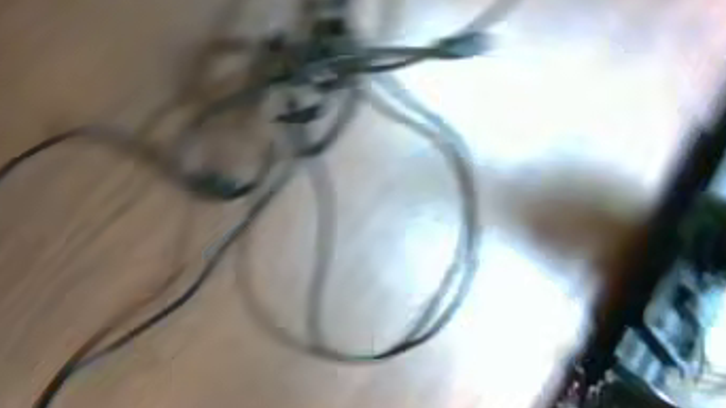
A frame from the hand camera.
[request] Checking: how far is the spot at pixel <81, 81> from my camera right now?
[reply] 32.2 cm or so.
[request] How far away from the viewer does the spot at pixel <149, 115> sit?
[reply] Maybe 34.3 cm.
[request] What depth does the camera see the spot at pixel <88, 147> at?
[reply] I'd say 32.6 cm.
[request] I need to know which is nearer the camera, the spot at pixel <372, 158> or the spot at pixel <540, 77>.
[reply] The spot at pixel <372, 158> is closest.
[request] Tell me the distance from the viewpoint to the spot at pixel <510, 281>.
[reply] About 48.8 cm from the camera.
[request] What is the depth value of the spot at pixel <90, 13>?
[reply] Depth: 32.4 cm.
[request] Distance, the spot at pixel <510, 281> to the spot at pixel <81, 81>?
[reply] Best guess: 31.0 cm.
